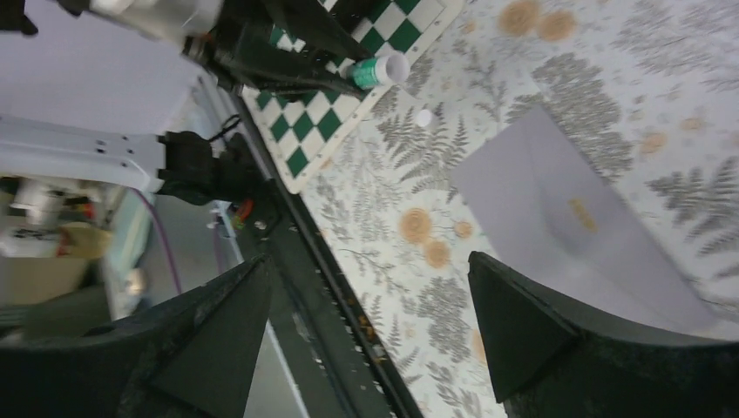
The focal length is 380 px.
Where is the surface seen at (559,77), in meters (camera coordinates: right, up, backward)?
(0.173, 0.126, -0.347)

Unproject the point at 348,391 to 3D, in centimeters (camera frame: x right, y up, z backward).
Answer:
(-3.0, -21.2, -44.6)

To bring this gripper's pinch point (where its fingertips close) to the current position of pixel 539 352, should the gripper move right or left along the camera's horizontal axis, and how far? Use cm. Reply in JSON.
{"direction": "right", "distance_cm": 3.8}

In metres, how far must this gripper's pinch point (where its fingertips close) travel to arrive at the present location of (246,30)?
0.138

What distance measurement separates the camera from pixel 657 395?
0.174 feet

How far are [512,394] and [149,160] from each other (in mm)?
489

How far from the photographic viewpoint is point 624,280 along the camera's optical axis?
298 mm

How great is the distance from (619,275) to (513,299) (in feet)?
0.851

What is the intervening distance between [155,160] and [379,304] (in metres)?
0.327

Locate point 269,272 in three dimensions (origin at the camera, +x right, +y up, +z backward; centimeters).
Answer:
(-15.0, -8.6, -54.8)

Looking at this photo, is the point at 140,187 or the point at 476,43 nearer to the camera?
the point at 476,43

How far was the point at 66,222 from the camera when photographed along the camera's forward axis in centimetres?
89.9

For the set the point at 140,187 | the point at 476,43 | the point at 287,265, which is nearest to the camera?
the point at 476,43

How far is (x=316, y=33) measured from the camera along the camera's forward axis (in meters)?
0.249

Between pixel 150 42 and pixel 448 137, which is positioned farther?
pixel 150 42

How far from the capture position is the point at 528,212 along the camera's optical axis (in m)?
0.349

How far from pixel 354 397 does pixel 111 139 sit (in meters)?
0.417

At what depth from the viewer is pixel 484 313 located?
12.6 cm

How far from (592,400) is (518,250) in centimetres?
30.2

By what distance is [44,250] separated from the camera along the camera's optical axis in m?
0.834

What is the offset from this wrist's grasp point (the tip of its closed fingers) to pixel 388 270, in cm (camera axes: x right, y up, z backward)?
(1.8, -4.7, -28.4)

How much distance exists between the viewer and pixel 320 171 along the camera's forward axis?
1.700ft

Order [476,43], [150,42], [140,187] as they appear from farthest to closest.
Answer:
1. [150,42]
2. [140,187]
3. [476,43]

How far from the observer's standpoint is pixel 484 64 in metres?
0.392

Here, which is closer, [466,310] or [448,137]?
[466,310]

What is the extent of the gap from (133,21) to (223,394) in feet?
0.717

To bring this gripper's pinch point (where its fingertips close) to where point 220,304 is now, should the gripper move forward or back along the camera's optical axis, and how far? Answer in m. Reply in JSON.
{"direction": "back", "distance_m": 0.055}
